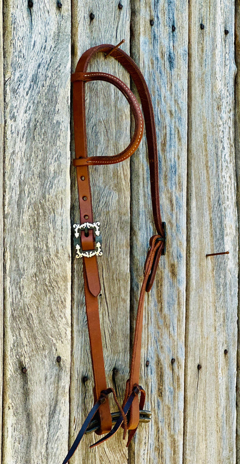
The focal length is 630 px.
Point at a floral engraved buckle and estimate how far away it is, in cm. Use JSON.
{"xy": [97, 239], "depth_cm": 92.6}
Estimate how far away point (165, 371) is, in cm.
102.0
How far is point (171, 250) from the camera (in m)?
1.026
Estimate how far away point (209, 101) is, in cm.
106.6
